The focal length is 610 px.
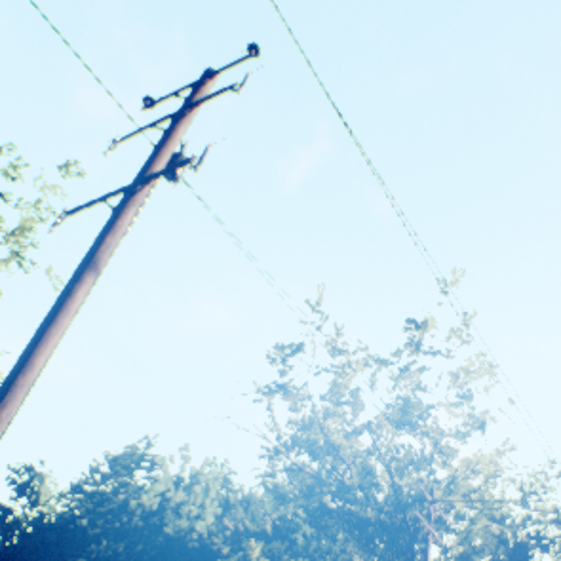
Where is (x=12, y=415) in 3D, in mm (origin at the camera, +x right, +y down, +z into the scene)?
(-2268, 1263, 5731)

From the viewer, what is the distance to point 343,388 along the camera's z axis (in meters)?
31.9

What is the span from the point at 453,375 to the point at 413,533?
28.8ft

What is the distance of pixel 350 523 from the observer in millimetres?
33172

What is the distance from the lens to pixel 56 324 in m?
6.42

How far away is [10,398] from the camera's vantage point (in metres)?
5.77

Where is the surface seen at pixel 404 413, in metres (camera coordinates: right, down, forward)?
(5.99, 6.54, 28.14)

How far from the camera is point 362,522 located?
108 feet

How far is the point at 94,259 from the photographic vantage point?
23.2ft

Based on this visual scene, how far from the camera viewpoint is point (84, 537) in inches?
2156

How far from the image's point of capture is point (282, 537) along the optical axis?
5786 cm

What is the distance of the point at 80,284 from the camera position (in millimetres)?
6820

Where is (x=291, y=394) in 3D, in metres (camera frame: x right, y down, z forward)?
(0.75, 6.33, 32.40)
